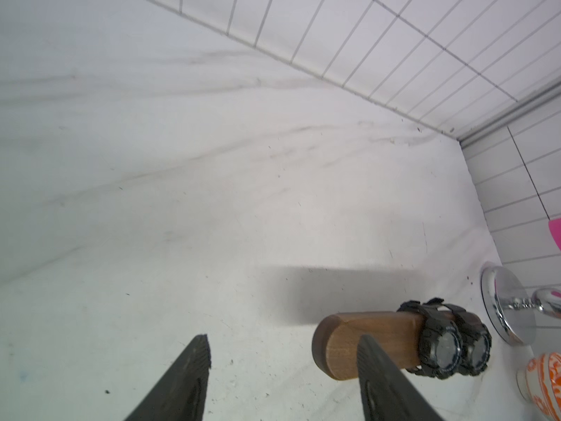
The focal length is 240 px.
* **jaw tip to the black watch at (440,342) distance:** 23.5cm
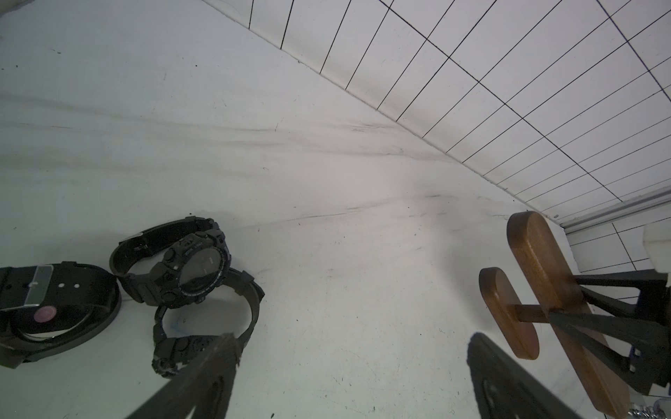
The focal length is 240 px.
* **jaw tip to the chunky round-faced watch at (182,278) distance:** 13.6cm
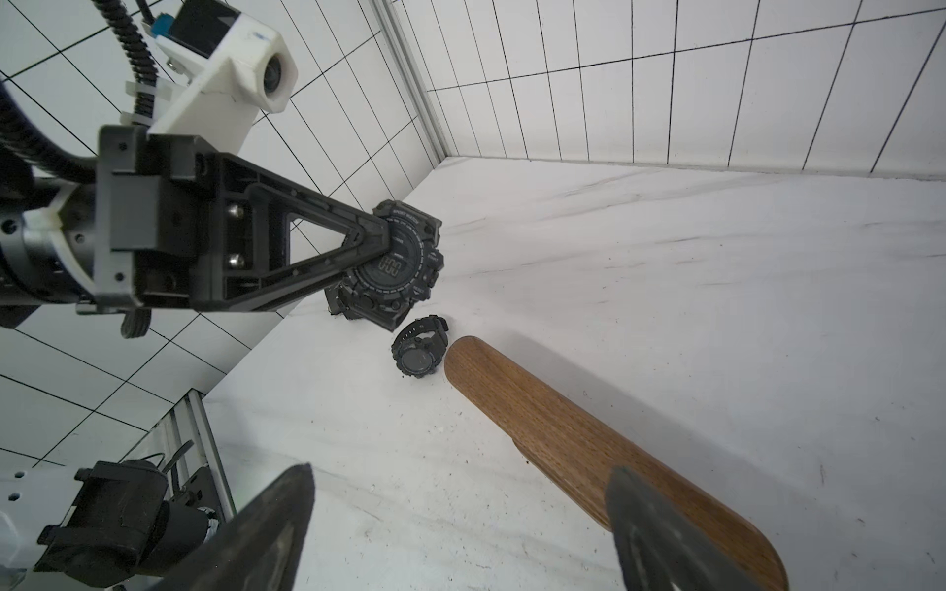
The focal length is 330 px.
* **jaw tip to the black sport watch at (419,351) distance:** 31.9cm
